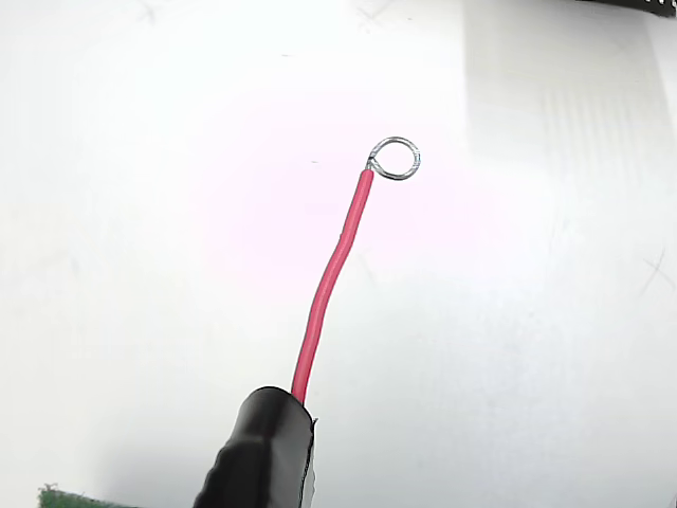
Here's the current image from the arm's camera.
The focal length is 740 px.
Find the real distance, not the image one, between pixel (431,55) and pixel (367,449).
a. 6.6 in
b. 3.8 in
a.
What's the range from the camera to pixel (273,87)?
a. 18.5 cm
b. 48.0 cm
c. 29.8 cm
c.
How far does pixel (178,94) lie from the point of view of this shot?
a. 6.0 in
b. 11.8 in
b.
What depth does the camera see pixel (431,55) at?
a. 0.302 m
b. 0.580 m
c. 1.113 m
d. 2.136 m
a.
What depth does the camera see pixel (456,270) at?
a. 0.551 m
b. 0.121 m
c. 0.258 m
c.
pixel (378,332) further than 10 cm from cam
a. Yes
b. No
a.
